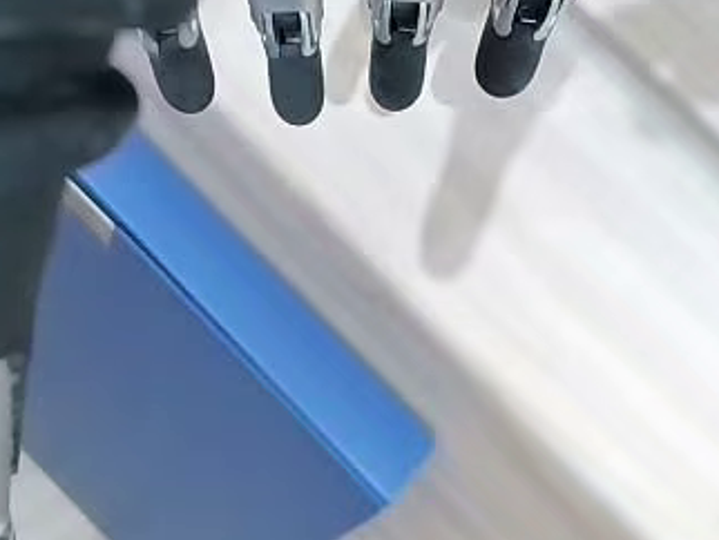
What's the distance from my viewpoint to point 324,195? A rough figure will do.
Approx. 11 inches

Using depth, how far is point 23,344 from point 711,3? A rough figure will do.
Approx. 8 inches

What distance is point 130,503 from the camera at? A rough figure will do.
Approx. 14 inches

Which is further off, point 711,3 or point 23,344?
Point 711,3

